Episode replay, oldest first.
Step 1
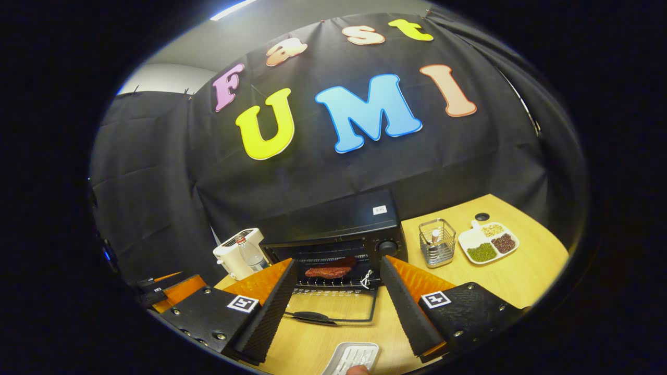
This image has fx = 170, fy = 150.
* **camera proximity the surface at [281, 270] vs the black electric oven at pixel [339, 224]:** The surface at [281, 270]
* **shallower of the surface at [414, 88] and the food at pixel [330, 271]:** The food at pixel [330, 271]
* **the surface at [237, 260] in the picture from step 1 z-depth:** 47.1cm
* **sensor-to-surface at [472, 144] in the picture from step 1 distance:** 46.1cm
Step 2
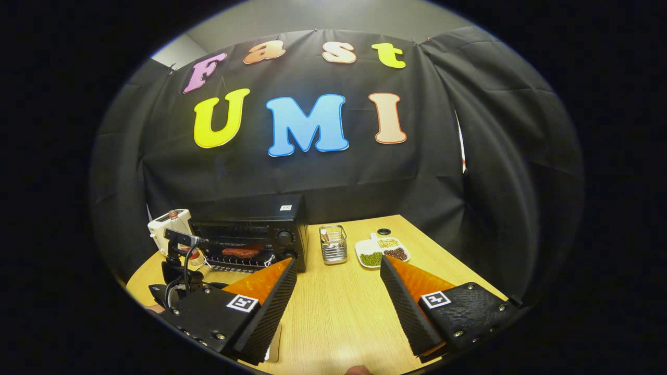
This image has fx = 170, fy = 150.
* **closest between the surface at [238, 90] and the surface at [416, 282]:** The surface at [416, 282]
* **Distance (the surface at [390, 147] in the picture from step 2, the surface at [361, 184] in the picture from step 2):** 23.0cm
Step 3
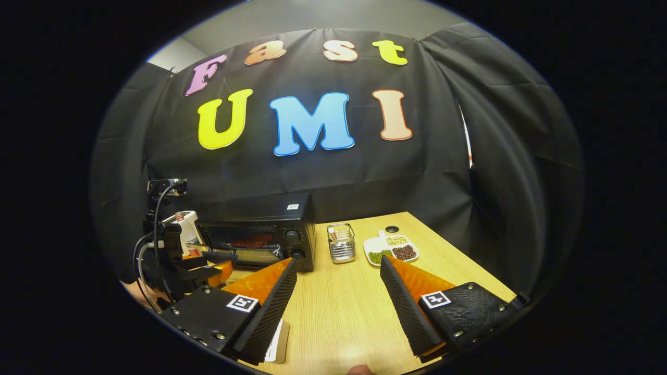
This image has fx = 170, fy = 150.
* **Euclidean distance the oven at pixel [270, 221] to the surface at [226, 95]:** 77.9cm
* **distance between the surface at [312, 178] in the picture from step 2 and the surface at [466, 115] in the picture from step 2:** 87.9cm
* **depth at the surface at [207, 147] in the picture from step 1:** 72.0cm
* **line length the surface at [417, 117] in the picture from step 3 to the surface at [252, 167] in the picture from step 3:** 81.8cm
